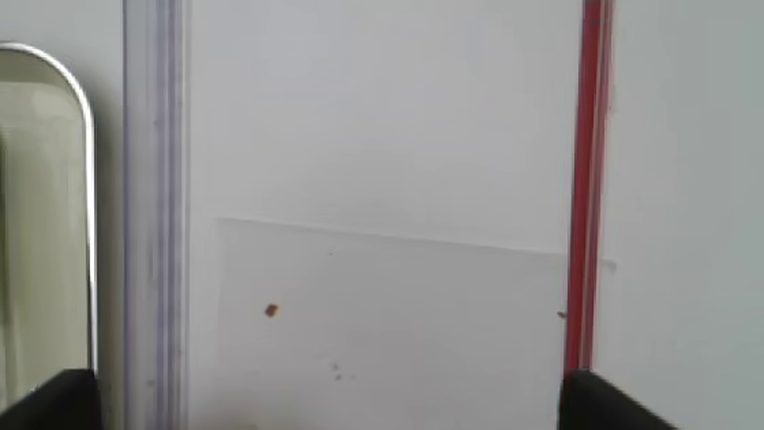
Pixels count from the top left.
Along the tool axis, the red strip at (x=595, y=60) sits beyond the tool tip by 0.162 m.
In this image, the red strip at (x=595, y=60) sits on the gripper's right.
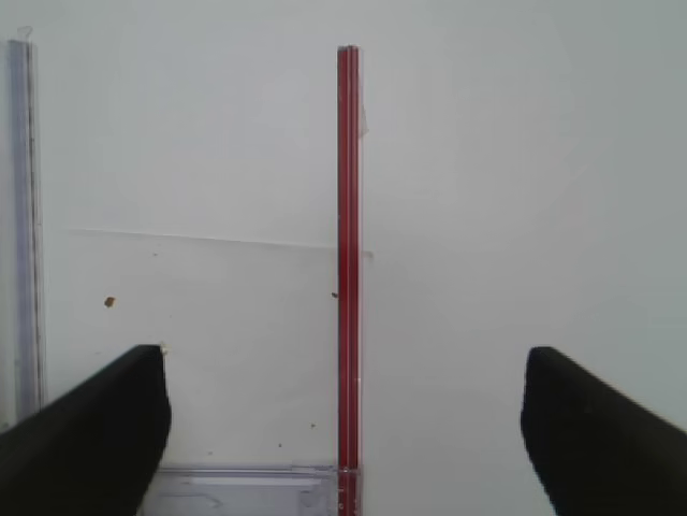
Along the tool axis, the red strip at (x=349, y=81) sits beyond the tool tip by 0.173 m.
